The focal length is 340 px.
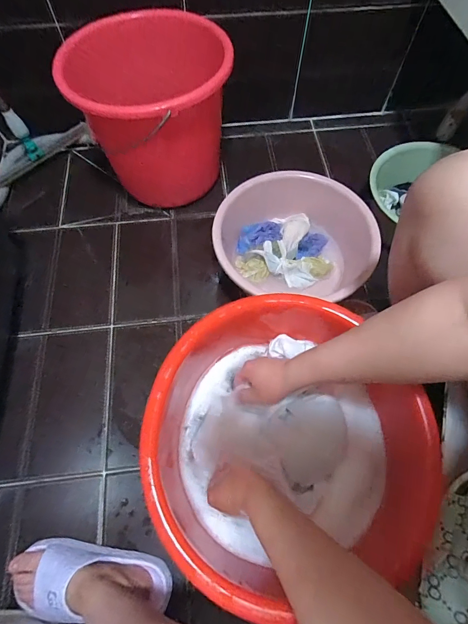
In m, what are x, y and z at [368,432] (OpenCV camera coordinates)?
(0.195, 0.173, 0.498)

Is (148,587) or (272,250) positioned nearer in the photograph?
(148,587)

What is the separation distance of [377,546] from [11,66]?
1.279m

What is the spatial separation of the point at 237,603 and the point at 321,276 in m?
0.636

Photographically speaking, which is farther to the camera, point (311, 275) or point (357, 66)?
point (357, 66)

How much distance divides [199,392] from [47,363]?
0.428 meters

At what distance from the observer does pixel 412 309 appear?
0.333 metres

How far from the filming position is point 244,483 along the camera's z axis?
0.397 metres

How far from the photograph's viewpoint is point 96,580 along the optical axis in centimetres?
51.0

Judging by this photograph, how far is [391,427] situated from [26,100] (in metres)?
1.194

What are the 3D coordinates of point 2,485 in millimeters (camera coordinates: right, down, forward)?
(-428, 318, 634)

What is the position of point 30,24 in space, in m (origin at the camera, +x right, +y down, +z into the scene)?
(-0.493, -0.699, 0.798)

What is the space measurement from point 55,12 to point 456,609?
1270 mm

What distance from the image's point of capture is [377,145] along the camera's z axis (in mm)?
1108

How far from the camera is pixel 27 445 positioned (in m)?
0.690

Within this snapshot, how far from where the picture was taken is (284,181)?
0.793 metres

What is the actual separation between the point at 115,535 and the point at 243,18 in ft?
3.791

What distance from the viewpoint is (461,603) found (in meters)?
0.329

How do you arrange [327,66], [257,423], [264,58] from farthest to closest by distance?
[327,66] → [264,58] → [257,423]

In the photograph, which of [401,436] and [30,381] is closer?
[401,436]

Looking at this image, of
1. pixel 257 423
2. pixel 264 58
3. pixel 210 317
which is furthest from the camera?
pixel 264 58

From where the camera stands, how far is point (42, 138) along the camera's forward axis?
978 mm

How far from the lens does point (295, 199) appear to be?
0.832 metres
